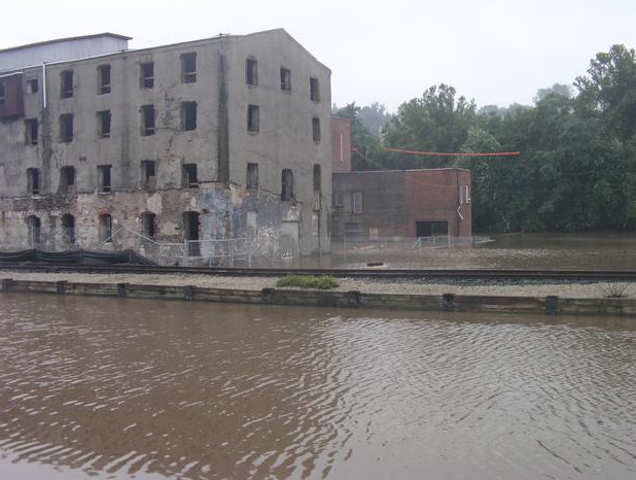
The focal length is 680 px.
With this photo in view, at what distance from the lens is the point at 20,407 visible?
30.7 ft

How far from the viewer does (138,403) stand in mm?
9465

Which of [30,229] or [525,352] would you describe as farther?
[30,229]

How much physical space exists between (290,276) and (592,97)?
53.4 m

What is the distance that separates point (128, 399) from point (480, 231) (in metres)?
56.8

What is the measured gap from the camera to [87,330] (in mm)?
15634

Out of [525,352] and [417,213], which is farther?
[417,213]

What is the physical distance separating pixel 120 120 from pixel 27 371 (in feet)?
82.4

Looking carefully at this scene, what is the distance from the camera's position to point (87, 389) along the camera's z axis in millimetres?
10211

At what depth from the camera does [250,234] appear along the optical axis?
32421 mm

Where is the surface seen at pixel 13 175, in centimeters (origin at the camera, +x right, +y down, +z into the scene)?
(-1713, -362, 3830)

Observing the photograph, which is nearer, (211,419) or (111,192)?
(211,419)

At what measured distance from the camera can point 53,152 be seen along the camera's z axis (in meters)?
36.9

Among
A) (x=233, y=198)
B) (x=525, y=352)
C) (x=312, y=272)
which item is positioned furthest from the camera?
(x=233, y=198)

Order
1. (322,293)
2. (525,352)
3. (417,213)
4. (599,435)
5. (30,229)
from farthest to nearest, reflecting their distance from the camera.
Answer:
(417,213)
(30,229)
(322,293)
(525,352)
(599,435)

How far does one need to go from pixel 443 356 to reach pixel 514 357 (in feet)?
4.00

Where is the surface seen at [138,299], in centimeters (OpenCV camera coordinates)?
(-551, 182, 2084)

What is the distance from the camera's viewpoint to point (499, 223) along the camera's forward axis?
62955mm

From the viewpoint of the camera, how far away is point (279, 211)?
1371 inches

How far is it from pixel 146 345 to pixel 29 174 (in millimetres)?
28019

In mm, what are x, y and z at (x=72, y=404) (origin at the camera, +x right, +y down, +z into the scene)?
(-3418, 2286, 9461)

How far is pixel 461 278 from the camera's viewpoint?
19981 mm

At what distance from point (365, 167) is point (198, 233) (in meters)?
37.4
